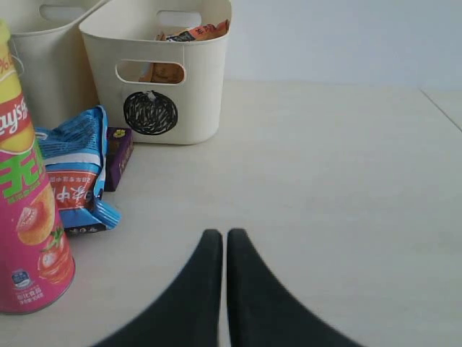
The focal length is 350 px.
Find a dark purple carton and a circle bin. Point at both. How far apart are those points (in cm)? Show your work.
Dark purple carton: pixel (119, 136), depth: about 43.1 cm
Circle bin: pixel (120, 30), depth: about 54.4 cm
Difference across the image: about 17.1 cm
Depth difference = 54.4 - 43.1 = 11.3 cm
Distance = sqrt(difference across the image^2 + depth difference^2) = sqrt(17.1^2 + 11.3^2) = 20.5 cm
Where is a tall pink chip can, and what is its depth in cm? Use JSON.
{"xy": [37, 267], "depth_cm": 25.2}
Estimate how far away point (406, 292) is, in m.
0.31
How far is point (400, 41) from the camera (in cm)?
61.1
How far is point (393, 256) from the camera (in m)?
0.34
